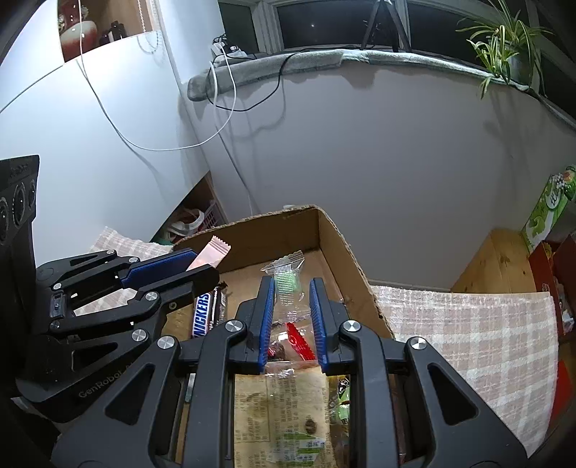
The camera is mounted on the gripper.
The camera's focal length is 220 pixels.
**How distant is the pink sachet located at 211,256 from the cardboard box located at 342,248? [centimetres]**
10.1

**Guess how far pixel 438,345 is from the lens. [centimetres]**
14.7

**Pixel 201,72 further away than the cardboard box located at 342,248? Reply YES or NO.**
YES

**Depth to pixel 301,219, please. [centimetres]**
21.5

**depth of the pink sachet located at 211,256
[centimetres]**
14.0

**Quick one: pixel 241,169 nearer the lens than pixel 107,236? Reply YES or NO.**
NO

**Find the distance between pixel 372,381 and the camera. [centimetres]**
4.9

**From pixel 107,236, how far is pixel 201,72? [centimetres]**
55.3

